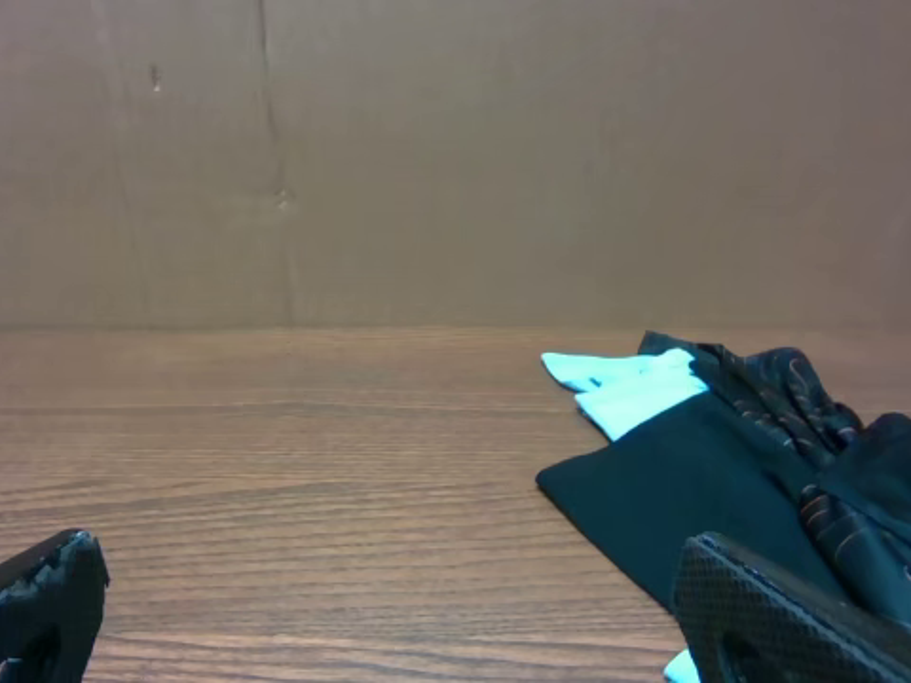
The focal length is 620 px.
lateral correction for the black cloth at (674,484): Right.
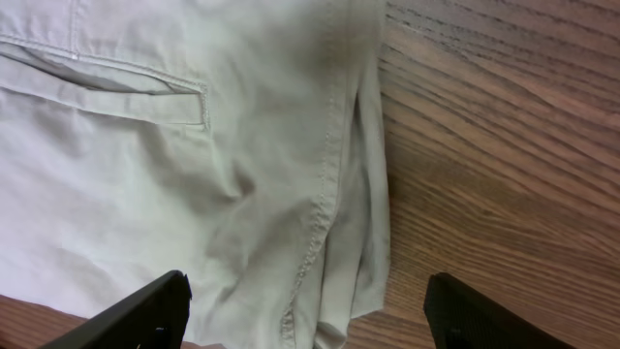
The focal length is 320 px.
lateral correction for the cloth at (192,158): Left.
